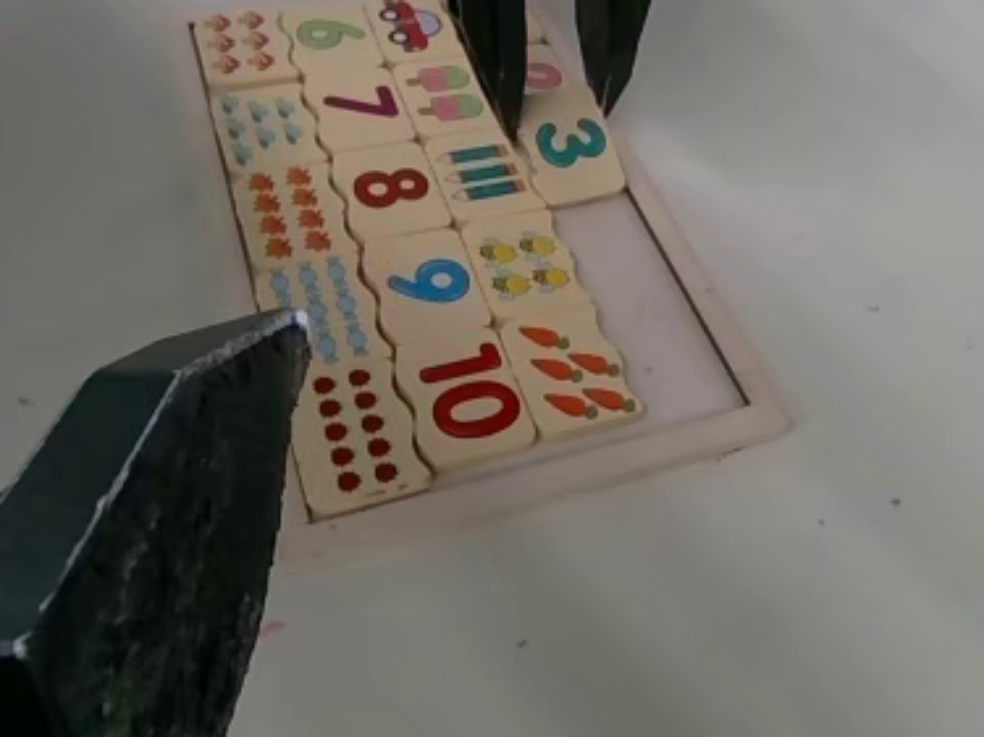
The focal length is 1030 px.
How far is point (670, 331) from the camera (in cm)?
27.5
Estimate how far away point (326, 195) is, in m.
0.288
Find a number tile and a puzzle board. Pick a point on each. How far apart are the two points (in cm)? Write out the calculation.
Number tile: pixel (455, 376), depth ~ 25.4 cm
Puzzle board: pixel (526, 342), depth ~ 26.4 cm
Difference in the image plane ~ 1.9 cm
Depth difference = 26.4 - 25.4 = 1.0 cm
Straight-line distance = sqrt(difference in the image plane**2 + depth difference**2) = sqrt(1.9**2 + 1.0**2) = 2.1 cm
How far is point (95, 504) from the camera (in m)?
0.062
